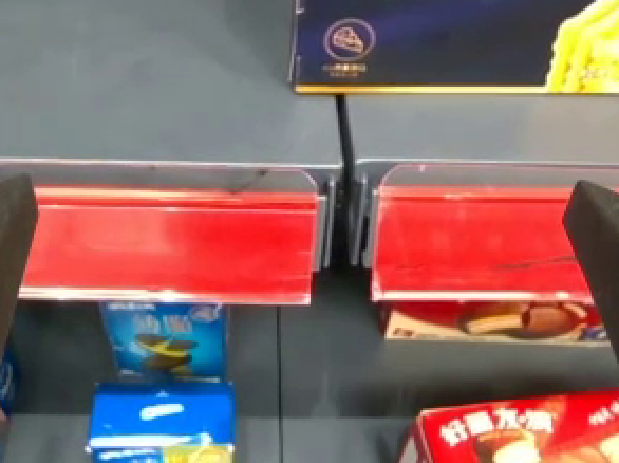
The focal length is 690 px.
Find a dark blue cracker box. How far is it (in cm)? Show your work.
Location: (159, 436)
Edge pixels: (87, 446), (233, 446)
Apparent size = 233 - 87 = 146 px
Physical size: about 9.3 cm
Distance = focal length * physical size / apparent size = 690 * 9.3 / 146 = 44.0 cm
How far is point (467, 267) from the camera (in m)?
0.23
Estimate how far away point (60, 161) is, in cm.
22.7
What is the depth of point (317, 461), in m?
0.57
